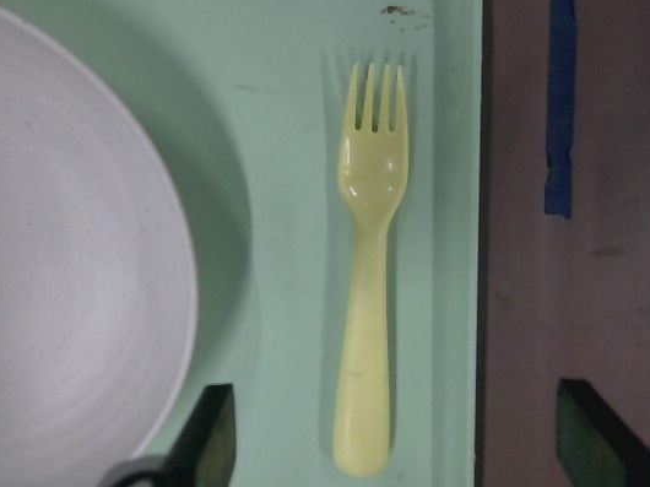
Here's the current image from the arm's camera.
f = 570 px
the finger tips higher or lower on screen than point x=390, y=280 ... lower
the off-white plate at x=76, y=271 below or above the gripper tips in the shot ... above
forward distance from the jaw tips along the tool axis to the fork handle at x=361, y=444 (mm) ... 57
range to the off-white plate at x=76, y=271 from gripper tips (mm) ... 128
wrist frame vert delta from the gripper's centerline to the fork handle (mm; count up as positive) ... -46
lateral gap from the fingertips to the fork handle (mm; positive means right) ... -8
